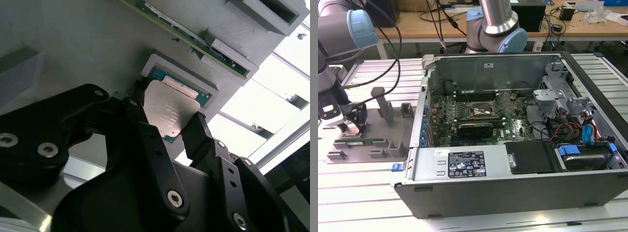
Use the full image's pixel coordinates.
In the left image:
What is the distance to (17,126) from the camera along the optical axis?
0.065m

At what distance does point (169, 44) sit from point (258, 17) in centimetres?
5.6

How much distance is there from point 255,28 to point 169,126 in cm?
9.2

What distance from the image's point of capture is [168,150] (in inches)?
7.18

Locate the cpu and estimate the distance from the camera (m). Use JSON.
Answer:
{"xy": [170, 112], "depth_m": 0.149}

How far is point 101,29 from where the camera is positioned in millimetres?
130

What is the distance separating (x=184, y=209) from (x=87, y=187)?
3.2cm

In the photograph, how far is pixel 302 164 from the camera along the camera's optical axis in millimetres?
1335

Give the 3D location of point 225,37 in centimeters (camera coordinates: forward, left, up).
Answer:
(13.0, -4.8, 5.3)

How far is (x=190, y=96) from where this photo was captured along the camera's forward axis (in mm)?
143

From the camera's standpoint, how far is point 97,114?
10.5cm

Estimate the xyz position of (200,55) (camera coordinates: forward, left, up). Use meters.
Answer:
(0.119, -0.029, 0.036)

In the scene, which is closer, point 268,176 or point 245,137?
point 245,137

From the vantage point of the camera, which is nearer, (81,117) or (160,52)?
(81,117)

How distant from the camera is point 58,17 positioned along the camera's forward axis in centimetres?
12.6

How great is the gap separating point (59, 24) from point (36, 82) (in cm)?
5.2

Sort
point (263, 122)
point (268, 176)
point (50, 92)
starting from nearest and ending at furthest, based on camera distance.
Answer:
point (50, 92)
point (263, 122)
point (268, 176)

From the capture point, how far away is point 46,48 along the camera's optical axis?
0.449 feet
